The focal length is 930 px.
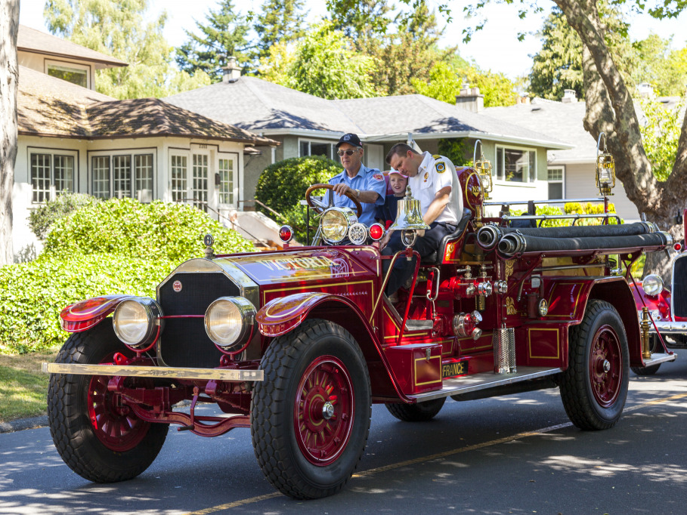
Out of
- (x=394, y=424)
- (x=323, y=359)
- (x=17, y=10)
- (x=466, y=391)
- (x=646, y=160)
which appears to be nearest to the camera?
(x=323, y=359)

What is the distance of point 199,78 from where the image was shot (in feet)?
189

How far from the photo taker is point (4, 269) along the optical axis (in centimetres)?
1370

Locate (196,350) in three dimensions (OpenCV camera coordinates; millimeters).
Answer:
(-974, 615, 6139)

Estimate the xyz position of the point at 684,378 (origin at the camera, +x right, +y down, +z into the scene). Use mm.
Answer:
(4217, 1501, 11471)

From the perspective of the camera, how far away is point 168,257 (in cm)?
1608

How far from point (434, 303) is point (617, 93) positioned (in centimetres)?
1184

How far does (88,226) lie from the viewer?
53.6 ft

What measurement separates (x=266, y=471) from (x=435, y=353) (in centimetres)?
167

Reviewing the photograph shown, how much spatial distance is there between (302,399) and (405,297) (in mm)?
1635

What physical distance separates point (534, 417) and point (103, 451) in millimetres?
4460

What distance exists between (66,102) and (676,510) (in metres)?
24.4

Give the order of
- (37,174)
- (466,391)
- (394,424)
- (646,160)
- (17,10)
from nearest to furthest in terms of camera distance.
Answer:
(466,391), (394,424), (17,10), (646,160), (37,174)

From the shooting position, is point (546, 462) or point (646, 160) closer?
point (546, 462)

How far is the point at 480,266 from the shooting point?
7687 mm

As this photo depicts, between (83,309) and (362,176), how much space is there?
2.71 m

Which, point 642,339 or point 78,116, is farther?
point 78,116

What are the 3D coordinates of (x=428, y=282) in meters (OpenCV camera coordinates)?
(0.66, 0.20, 7.25)

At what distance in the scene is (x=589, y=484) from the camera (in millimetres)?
6166

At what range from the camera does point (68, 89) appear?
28261mm

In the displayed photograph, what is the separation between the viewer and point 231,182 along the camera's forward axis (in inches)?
1104

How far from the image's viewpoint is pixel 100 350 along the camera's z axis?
6275mm
